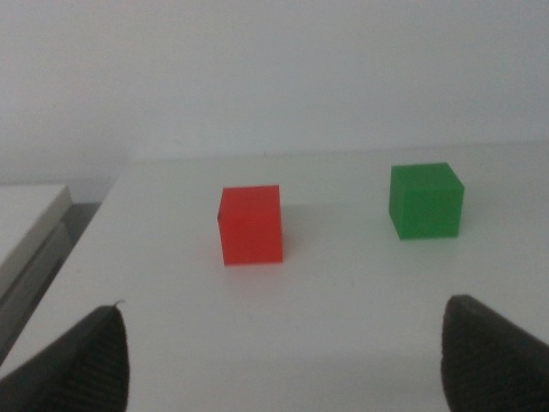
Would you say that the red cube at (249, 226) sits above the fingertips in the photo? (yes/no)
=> yes
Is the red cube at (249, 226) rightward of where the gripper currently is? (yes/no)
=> no
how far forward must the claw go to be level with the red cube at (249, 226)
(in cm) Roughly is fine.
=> 29 centimeters
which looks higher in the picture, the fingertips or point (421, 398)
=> the fingertips
